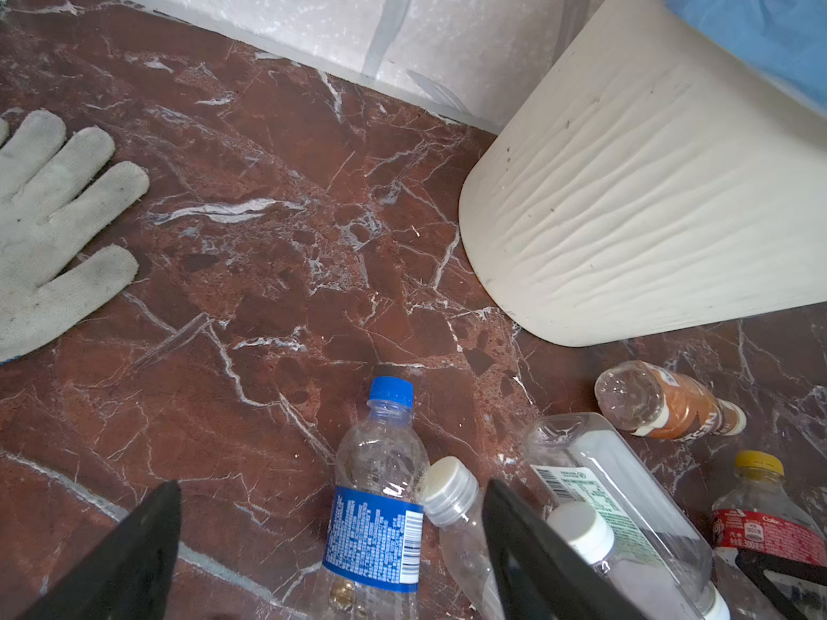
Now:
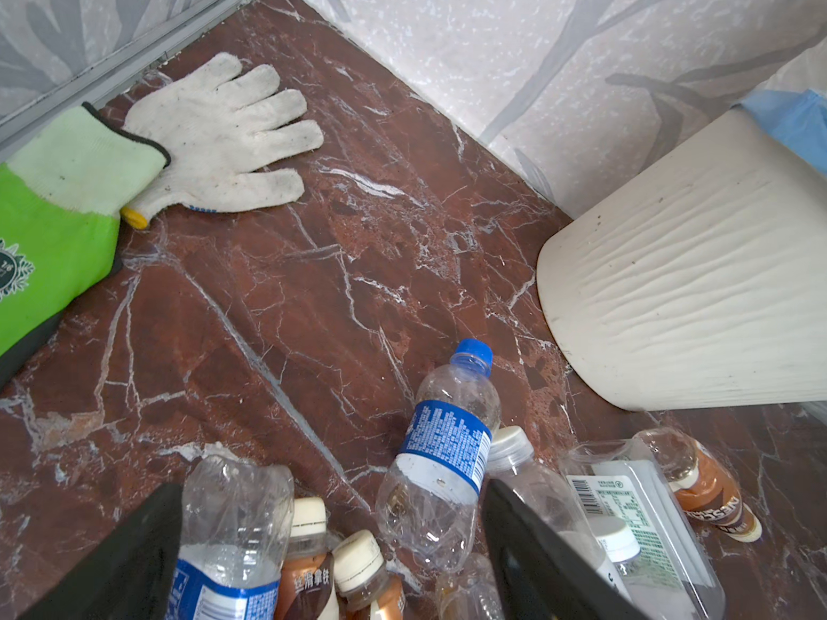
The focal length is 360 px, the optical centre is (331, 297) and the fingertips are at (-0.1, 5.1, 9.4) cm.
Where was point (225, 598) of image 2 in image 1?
out of view
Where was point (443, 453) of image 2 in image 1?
[360, 566]
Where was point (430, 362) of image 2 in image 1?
[350, 406]
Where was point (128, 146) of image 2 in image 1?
out of view
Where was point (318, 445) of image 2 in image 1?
[233, 580]
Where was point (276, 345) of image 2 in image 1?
[152, 485]
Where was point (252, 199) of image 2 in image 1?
[67, 315]
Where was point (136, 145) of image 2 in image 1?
out of view
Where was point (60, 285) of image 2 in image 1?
out of view
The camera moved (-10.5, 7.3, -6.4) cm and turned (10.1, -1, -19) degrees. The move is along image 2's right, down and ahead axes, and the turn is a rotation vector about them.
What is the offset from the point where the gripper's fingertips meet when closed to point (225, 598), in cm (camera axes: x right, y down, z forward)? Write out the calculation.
Match in image 1: out of view, so can't triangulate
Estimated depth ≈ 15.8 cm
Right of the camera ≈ -4.6 cm
Down from the camera ≈ 12.3 cm
From the fingertips = (right, down, depth) − fingertips = (-4.6, 12.3, 15.8) − (-0.1, 5.1, 9.4) = (-4.5, 7.2, 6.4) cm
Between the fingers? no
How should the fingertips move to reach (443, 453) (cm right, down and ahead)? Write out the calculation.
Match in image 1: (360, 566)
Lens distortion: small
With the camera's turn undone = (360, 566) rotated by (-10.1, 1, 19) degrees = (256, 675)
Parallax in y = 675 − 453 = 222 px
Pixels from centre = 675 − 297 = 378 px
Depth = (focal length × move down − pixels from centre × move ahead) / parallax = (360 × 7.3 − 378 × (-6.4)) / 222 = (2628 − (-2419.2)) / 222 = 5047.2 / 222 = 22.7 cm
Right of the camera ≈ 7.1 cm
Down from the camera ≈ 9.2 cm
From the fingertips = (right, down, depth) − fingertips = (7.1, 9.2, 22.7) − (-0.1, 5.1, 9.4) = (7.2, 4.1, 13.3) cm
Between the fingers? no
